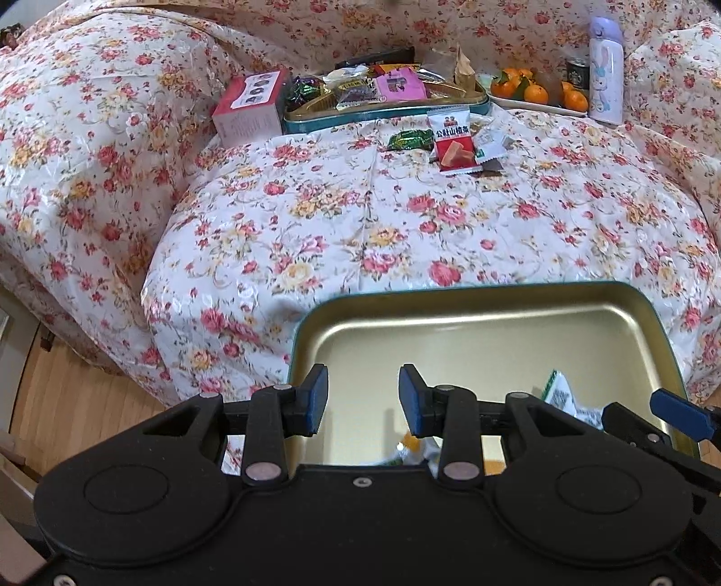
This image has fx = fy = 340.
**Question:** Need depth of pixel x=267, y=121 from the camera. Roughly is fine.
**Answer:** It's about 42 centimeters away.

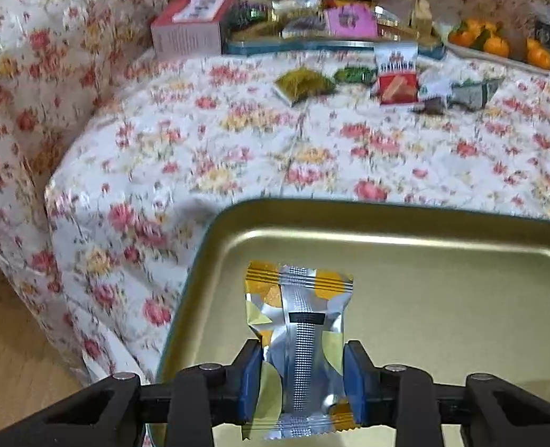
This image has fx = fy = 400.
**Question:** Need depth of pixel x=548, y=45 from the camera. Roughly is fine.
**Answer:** It's about 48 centimeters away.

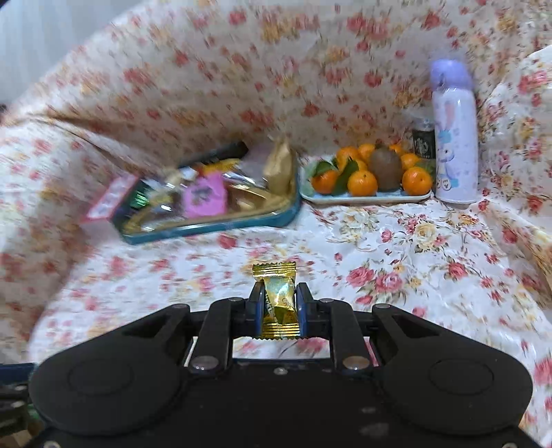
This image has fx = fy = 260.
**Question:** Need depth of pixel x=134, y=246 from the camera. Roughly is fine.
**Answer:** It's about 36 centimeters away.

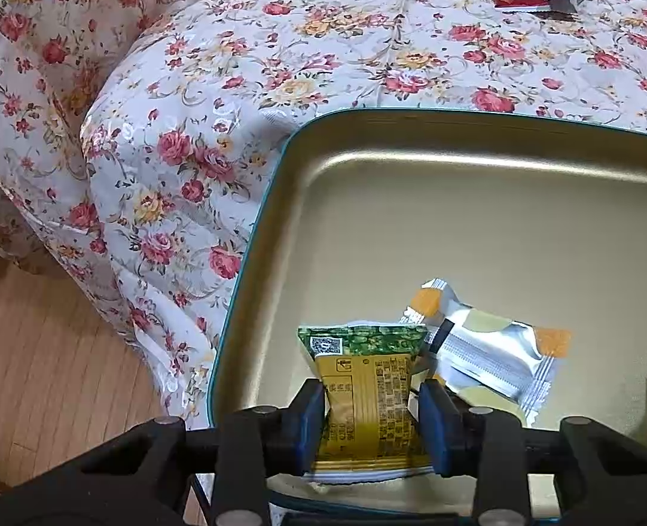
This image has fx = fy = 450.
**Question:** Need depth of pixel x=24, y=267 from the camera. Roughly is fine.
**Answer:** It's about 55 centimeters away.

